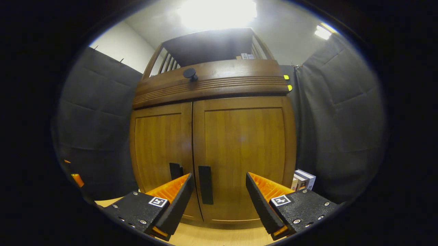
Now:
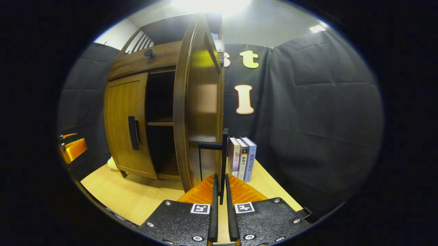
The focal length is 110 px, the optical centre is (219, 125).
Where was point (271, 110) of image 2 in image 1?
[314, 134]
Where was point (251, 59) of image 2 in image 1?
hidden
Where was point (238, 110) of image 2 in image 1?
hidden
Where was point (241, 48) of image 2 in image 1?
hidden
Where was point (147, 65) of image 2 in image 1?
[189, 91]
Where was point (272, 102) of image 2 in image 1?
[314, 125]
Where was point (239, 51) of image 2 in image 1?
hidden
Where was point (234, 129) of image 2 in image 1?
hidden
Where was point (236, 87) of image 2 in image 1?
hidden
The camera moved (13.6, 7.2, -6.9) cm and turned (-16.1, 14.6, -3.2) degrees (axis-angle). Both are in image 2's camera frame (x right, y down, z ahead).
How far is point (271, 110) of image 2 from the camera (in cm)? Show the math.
Same point in image 1: (314, 134)
Lens distortion: too large to triangulate
Depth: about 97.9 cm
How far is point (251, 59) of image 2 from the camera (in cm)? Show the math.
Same point in image 1: hidden, so can't triangulate
Depth: about 109.3 cm
